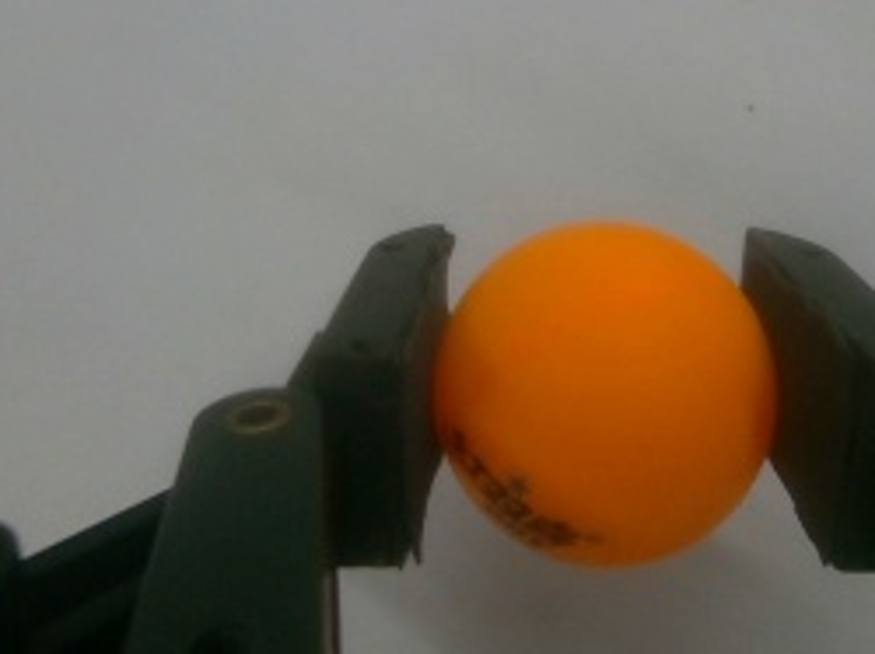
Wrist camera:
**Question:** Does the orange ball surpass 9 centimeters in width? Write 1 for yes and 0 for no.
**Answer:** 0

